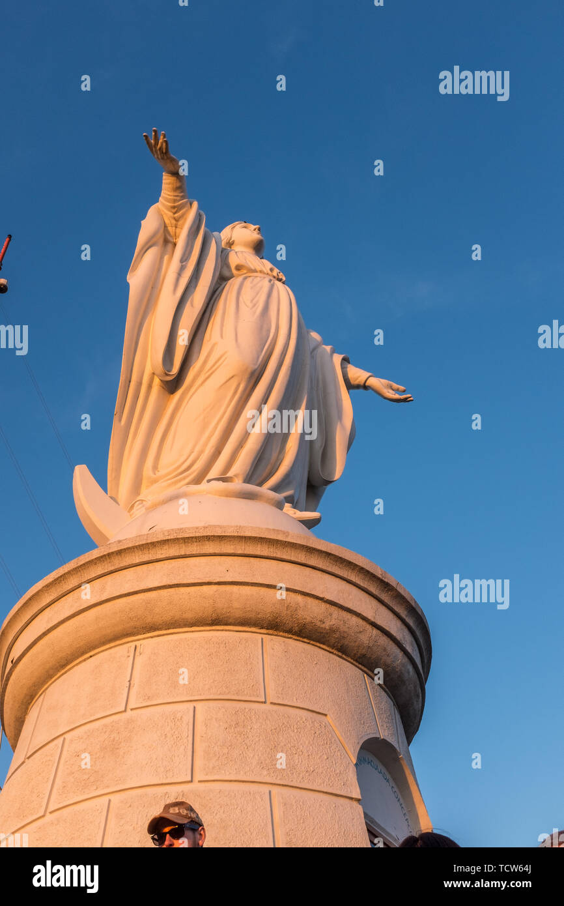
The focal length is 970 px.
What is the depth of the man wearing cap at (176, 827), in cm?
385.4
